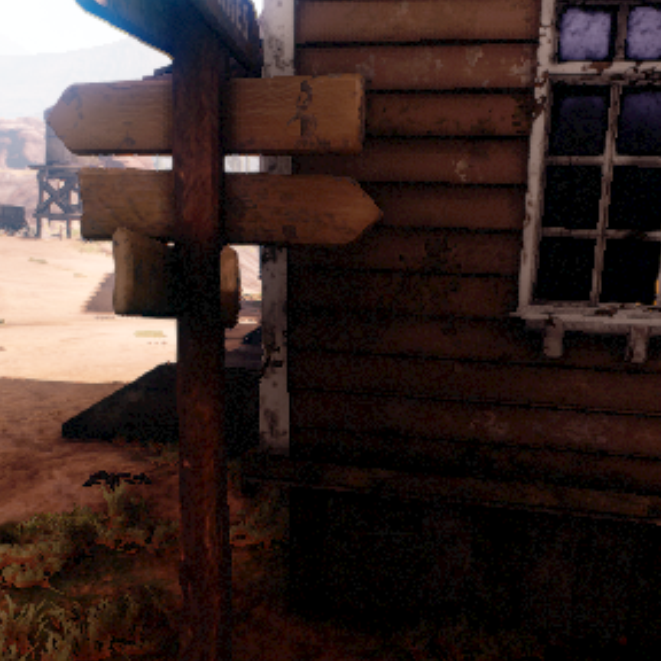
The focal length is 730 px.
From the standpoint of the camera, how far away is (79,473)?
23.2 ft

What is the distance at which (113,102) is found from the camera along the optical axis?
3121 millimetres

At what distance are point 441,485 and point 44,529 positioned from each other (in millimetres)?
3256

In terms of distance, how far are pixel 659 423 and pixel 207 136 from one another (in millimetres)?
2464

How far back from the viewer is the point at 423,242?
3.74 meters

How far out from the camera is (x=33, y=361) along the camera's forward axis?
13.6 meters

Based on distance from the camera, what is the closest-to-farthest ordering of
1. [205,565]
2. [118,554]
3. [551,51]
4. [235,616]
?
[205,565] < [551,51] < [235,616] < [118,554]

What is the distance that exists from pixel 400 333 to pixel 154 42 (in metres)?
1.79

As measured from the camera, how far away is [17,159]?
68216 mm

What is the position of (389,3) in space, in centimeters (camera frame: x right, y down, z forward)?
(30, -153, 370)

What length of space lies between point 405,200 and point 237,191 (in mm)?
1064

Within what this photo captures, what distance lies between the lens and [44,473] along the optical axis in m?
7.02

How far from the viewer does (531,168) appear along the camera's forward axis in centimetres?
353

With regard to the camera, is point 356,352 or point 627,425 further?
point 356,352

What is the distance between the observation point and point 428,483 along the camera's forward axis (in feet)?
12.2

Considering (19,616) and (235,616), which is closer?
(19,616)

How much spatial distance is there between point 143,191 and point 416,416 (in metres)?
1.74

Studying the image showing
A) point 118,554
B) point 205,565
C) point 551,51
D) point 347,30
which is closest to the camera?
point 205,565

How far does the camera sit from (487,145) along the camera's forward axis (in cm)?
362

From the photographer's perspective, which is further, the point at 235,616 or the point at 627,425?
the point at 235,616

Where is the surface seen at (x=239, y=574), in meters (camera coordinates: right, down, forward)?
(-0.58, 1.60, 4.65)

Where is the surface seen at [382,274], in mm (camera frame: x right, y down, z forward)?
(278, -268, 3819)

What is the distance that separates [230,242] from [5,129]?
239 ft
